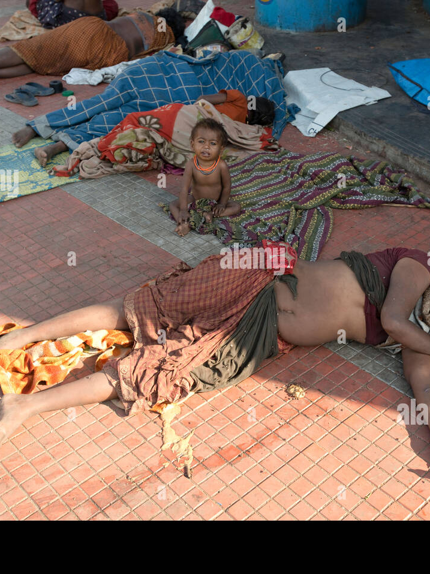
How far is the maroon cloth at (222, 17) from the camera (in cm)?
798.8
